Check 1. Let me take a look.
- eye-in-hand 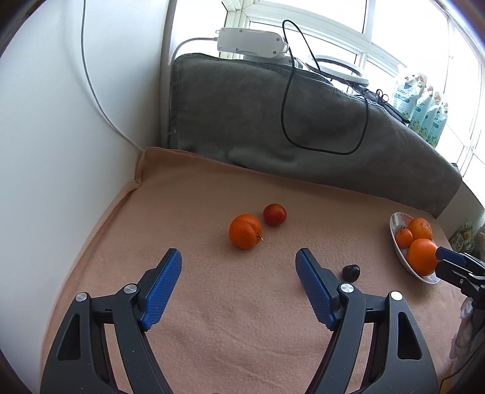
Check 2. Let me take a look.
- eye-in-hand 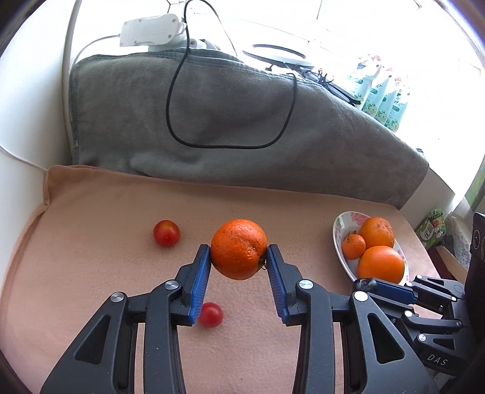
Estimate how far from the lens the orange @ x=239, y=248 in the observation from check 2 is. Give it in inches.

approx. 4.1 in

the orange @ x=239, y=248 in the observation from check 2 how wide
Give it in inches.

approx. 1.3 in

